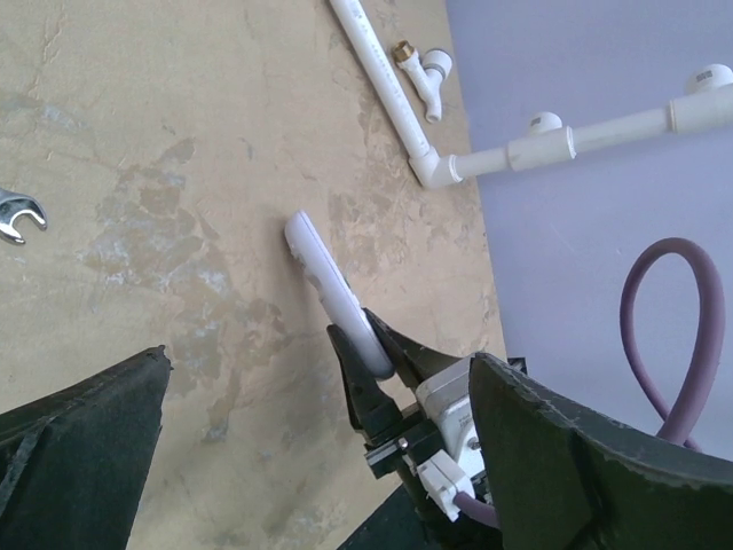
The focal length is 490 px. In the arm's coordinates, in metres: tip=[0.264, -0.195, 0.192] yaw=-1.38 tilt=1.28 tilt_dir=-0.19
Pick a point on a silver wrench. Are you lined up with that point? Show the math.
Silver wrench: pixel (2, 203)
Where the gripper would land if lowered vertically: (63, 378)
Error right in the image ≈ -0.043 m
Error up in the image ≈ 0.083 m
Image right, in the arm's axes = (cos(yaw), sin(yaw)) = (cos(-1.38), sin(-1.38)) = (0.190, -0.982)
Image up, in the arm's axes = (-sin(yaw), cos(yaw)) = (0.982, 0.190)
Move = error right · image right + error up · image up = -0.043 · (0.190, -0.982) + 0.083 · (0.982, 0.190) = (0.073, 0.058) m
New position = tip + move = (0.264, -0.195) + (0.073, 0.058) = (0.337, -0.137) m
Length of the move = √(0.073² + 0.058²) = 0.093 m
Lined up (within 0.02 m)? 0.093 ≥ 0.02, so no
